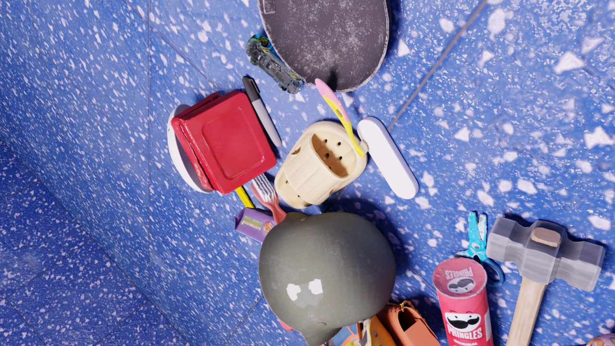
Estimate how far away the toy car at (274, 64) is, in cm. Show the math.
Opposite edges: (249, 38), (296, 93)
Physical size parallel to the image plane ≈ 10.8 cm
Size in the image = √((296 − 249)² + (93 − 38)²) = 72 px
Focal length ≈ 440 px
Depth = focal length × physical size / size in the image = 440 × 10.8 / 72 = 66.0 cm
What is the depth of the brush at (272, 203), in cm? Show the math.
Opposite edges: (255, 178), (283, 220)
Physical size parallel to the image plane ≈ 9.6 cm
Size in the image = √((283 − 255)² + (220 − 178)²) = 50 px
Depth = focal length × physical size / size in the image = 440 × 9.6 / 50 = 84.5 cm
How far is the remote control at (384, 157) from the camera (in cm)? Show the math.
Opposite edges: (363, 118), (412, 198)
Physical size parallel to the image plane ≈ 13.5 cm
Size in the image = √((412 − 363)² + (198 − 118)²) = 94 px
Depth = focal length × physical size / size in the image = 440 × 13.5 / 94 = 63.2 cm
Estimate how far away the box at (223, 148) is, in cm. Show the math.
Opposite edges: (202, 99), (246, 182)
Physical size parallel to the image plane ≈ 17.0 cm
Size in the image = √((246 − 202)² + (182 − 99)²) = 94 px
Depth = focal length × physical size / size in the image = 440 × 17.0 / 94 = 79.6 cm
